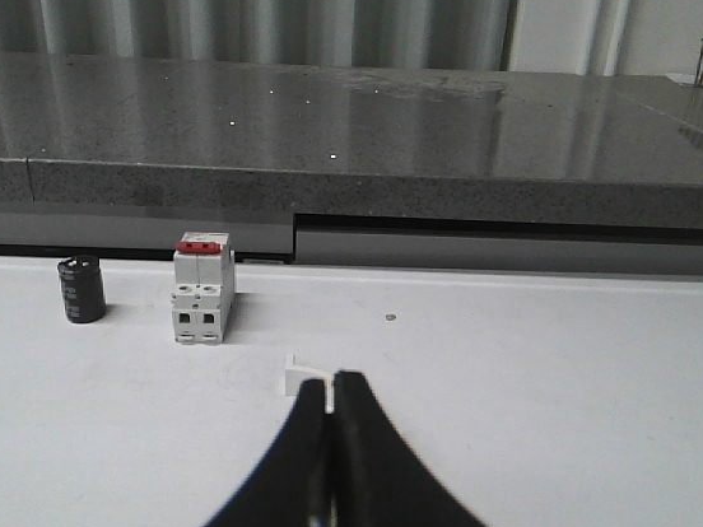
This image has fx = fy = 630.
The range from the camera to the spot at pixel <232, 189> is 54cm.
The spot at pixel <280, 47> sits 102cm from the camera.
From the lens, the spot at pixel <619, 23> is about 102cm away.
When the spot at pixel <32, 215> and the spot at pixel <497, 382> are compared by distance to the camera, the closer is the spot at pixel <497, 382>.
In this image, the depth of the spot at pixel <476, 298> is roughly 55cm.
In camera coordinates, the spot at pixel <422, 77> has a depth of 98cm.
Straight-line distance, the spot at pixel <280, 47> to the spot at pixel <619, 23>: 54cm.
The spot at pixel <497, 382> and the spot at pixel <422, 77> are 65cm apart.
